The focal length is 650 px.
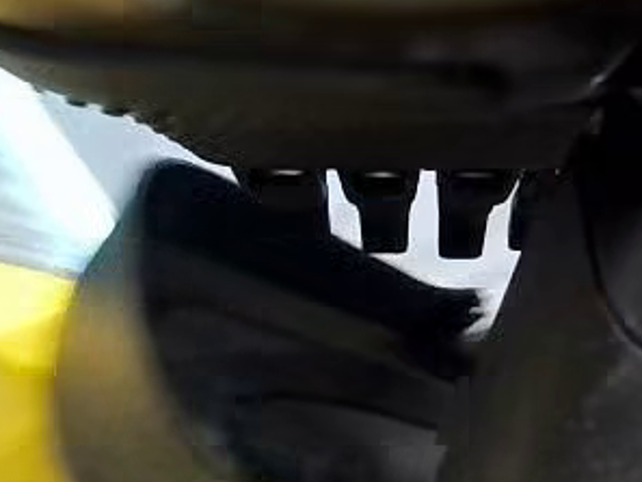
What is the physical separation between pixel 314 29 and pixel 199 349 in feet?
0.33

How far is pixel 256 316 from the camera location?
0.498 feet

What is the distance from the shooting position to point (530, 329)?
0.06m

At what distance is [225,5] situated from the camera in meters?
0.05

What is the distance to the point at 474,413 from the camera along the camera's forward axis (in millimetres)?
69

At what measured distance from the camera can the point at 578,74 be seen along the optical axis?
5.4cm

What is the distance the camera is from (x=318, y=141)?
73 mm

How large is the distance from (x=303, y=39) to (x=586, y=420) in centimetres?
4.0

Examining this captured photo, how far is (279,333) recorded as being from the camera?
0.15 metres

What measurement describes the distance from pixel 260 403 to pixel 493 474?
0.272 ft

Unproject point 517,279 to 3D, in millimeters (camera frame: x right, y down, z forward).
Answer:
(21, 4, 66)

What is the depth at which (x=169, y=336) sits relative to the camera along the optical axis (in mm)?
142

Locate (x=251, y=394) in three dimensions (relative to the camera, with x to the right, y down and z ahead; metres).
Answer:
(-0.014, 0.033, 0.140)

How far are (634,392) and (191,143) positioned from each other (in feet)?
0.19

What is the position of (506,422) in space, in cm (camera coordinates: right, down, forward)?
(1.9, 1.8, 6.2)

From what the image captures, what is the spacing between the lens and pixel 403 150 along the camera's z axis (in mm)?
72
